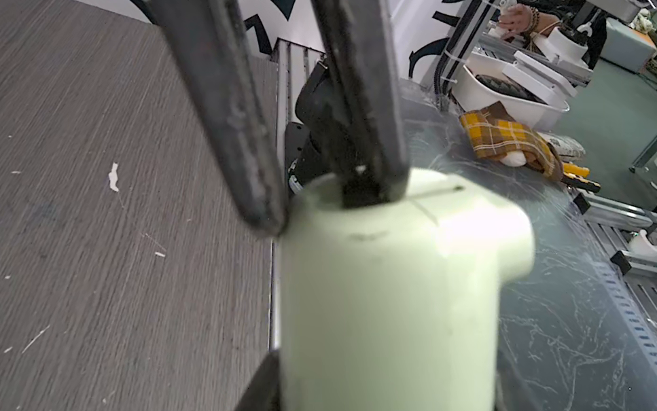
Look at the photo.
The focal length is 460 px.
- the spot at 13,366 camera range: 13.1 inches
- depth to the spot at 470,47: 29.4 inches
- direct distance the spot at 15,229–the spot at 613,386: 23.2 inches
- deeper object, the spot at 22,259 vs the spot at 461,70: the spot at 461,70
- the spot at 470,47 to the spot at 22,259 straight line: 26.3 inches
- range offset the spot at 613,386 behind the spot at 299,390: 17.3 inches
